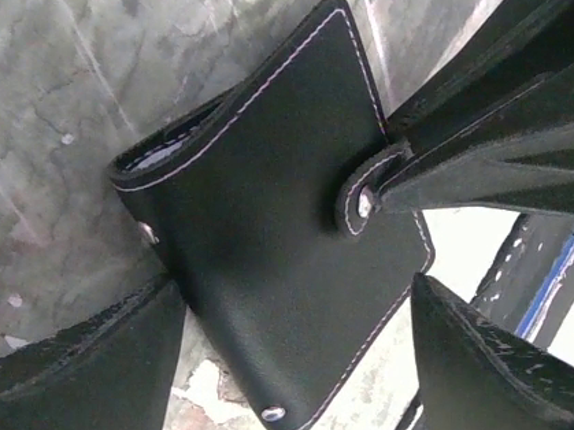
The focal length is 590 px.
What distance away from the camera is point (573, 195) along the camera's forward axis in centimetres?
16.3

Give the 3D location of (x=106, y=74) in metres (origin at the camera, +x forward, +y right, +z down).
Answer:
(0.125, -0.037, -0.029)

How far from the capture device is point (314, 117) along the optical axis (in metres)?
0.15

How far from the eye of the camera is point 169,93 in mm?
135

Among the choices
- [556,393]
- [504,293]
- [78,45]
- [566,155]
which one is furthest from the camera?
[504,293]

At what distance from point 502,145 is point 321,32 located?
53mm

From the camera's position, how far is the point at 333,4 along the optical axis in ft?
0.49

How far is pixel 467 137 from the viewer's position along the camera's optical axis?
148 millimetres

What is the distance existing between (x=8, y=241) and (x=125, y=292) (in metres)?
0.03

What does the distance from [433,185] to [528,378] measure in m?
0.09

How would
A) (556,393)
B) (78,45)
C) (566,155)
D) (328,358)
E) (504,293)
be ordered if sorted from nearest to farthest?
(556,393) < (78,45) < (566,155) < (328,358) < (504,293)

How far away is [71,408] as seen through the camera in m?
0.08

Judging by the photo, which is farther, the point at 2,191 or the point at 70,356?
the point at 2,191

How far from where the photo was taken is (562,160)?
0.478ft

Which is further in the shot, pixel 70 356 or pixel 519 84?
pixel 519 84

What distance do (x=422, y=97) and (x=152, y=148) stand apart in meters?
0.08

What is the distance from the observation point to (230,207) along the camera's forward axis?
0.14m

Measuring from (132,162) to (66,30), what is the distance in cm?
2.9

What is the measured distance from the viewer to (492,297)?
0.29m

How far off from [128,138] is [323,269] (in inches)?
2.59

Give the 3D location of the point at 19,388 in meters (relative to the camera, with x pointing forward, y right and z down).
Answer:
(0.077, -0.034, 0.022)

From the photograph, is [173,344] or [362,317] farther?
[362,317]

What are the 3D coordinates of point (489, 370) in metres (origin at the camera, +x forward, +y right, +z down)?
(0.083, 0.029, 0.022)
